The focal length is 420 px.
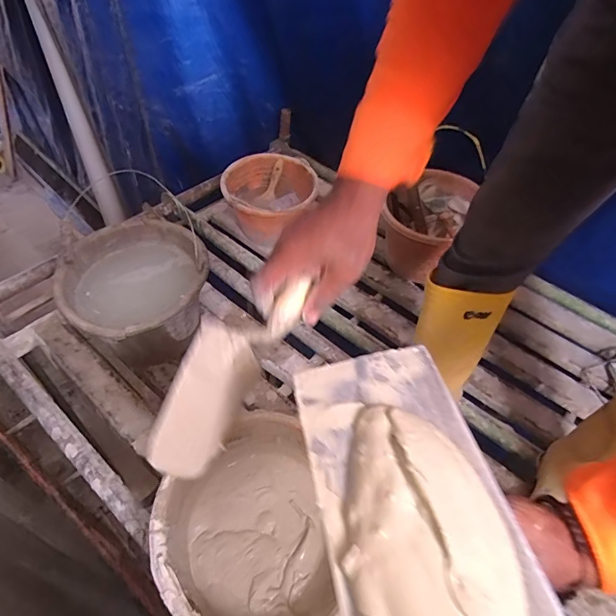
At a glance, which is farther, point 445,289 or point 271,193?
point 271,193

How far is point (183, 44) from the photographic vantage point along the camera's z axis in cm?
131.5

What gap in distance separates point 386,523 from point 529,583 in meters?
0.071

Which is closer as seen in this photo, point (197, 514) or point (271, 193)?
point (197, 514)

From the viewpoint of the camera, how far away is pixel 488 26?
1.197 ft

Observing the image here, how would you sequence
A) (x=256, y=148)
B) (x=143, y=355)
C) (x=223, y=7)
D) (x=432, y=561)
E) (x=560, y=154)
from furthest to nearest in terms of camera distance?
(x=256, y=148)
(x=223, y=7)
(x=143, y=355)
(x=560, y=154)
(x=432, y=561)

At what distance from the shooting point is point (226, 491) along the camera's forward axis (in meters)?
0.642

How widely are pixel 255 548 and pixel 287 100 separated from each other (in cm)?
125.5

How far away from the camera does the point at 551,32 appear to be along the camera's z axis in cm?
75.0

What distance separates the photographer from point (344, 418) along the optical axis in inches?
10.80

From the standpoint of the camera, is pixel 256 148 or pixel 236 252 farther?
pixel 256 148

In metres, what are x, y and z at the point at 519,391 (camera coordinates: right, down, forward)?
(0.457, 0.180, 0.915)

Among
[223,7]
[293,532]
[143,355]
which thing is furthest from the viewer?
[223,7]

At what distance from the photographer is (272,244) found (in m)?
1.128

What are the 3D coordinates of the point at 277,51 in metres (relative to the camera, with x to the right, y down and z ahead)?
(-0.090, -0.748, 1.233)

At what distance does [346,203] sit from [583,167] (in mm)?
303

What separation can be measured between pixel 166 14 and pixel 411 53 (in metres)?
1.219

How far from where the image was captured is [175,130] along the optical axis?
4.837 feet

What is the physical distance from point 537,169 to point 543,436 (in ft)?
1.935

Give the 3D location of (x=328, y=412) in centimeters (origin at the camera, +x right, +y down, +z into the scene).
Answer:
(1.3, 6.9, 27.9)

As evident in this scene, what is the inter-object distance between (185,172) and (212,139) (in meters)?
0.153

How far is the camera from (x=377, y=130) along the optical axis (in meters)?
0.372

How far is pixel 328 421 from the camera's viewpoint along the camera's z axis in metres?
0.274
